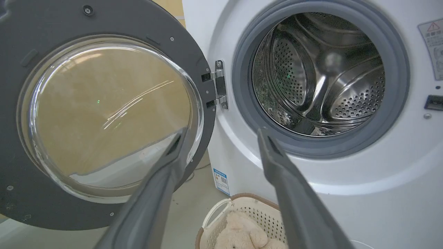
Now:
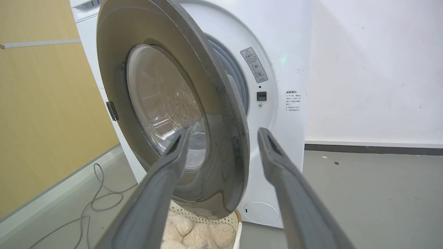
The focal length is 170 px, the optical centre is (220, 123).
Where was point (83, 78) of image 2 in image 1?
hidden
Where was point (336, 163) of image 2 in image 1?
out of view
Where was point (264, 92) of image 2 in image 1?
[442, 98]
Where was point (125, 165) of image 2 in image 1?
hidden
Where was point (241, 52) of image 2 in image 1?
[419, 25]
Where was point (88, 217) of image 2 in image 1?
hidden
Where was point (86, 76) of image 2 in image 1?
hidden
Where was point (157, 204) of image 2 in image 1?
on the gripper
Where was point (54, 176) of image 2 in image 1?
[142, 141]
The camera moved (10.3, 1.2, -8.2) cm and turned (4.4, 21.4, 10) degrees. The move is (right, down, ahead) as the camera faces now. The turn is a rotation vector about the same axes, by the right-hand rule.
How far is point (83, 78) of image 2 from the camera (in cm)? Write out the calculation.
Match in image 1: hidden, so can't triangulate
Depth ≈ 98.3 cm
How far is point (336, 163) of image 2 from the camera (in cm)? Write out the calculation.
Match in image 1: out of view, so can't triangulate
Depth ≈ 85.3 cm
